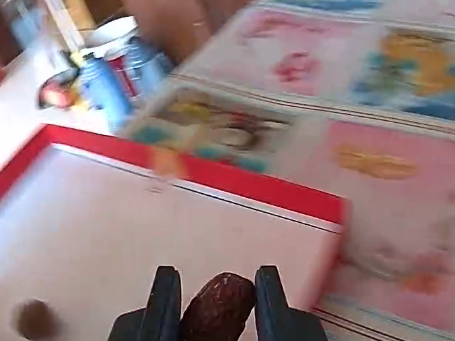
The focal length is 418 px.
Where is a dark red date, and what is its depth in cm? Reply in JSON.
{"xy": [215, 319], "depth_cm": 11.0}
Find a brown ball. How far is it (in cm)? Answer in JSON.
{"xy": [33, 319], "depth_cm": 20.2}
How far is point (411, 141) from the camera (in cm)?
25.0
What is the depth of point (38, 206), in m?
0.30
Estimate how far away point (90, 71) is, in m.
1.58
